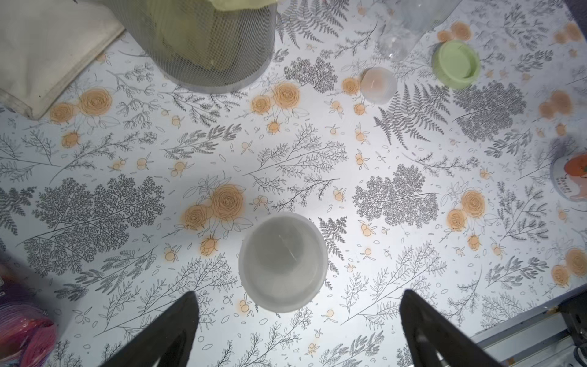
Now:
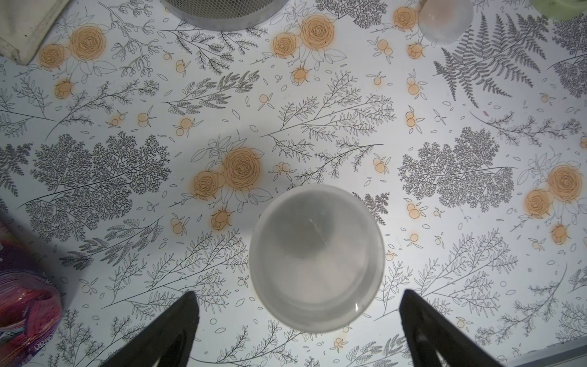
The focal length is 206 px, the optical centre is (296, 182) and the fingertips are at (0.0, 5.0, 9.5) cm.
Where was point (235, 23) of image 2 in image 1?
[222, 88]
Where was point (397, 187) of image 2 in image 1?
[353, 212]
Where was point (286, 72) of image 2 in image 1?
[263, 125]
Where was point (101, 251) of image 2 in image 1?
[97, 282]
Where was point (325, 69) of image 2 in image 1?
[293, 123]
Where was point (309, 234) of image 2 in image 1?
[283, 253]
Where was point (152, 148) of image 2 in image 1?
[148, 187]
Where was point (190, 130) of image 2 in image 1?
[183, 172]
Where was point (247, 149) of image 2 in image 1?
[231, 185]
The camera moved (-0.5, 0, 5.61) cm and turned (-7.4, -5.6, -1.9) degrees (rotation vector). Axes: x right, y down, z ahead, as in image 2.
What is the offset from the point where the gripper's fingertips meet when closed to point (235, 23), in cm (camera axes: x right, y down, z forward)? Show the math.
Match in image 1: (222, 88)
Lens distortion: small
Without the rotation = (222, 88) rotated by (7.4, 5.6, 1.9) degrees = (243, 55)
Disparity in y = 55 - 23 = 32 px
Pixels from centre = 55 - 182 = -127 px
Depth = (focal length * move down - pixels from centre * move ahead) / disparity = (206 * 0 - (-127) * 5.61) / 32 = (0 - (-712.47)) / 32 = 712.47 / 32 = 22.3 cm
Right of the camera: about -6.6 cm
Down from the camera: about -16.1 cm
From the fingertips = (right, down, depth) - fingertips = (-6.6, -16.1, 22.3) - (0.0, 5.0, 9.5) = (-6.6, -21.1, 12.8) cm
Between the fingers? no
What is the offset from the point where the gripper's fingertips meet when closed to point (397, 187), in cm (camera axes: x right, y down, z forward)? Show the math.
Match in image 1: (353, 212)
Lens distortion: small
Without the rotation = (353, 212) rotated by (7.4, 5.6, 1.9) degrees = (374, 188)
Disparity in x = 374 - 397 = -23 px
Pixels from centre = 374 - 296 = 78 px
Depth = (focal length * move right - pixels from centre * move ahead) / disparity = (206 * (-0.5) - 78 * 5.61) / (-23) = (-103 - 437.58) / (-23) = -540.58 / (-23) = 23.5 cm
Right of the camera = (x - centre x) * depth / focal length = (397 - 296) * 23.5 / 206 = 11.5 cm
Down from the camera = (y - centre y) * depth / focal length = (187 - 182) * 23.5 / 206 = 0.6 cm
From the fingertips = (right, down, depth) - fingertips = (11.5, 0.6, 23.5) - (0.0, 5.0, 9.5) = (11.5, -4.4, 14.0) cm
Between the fingers? no
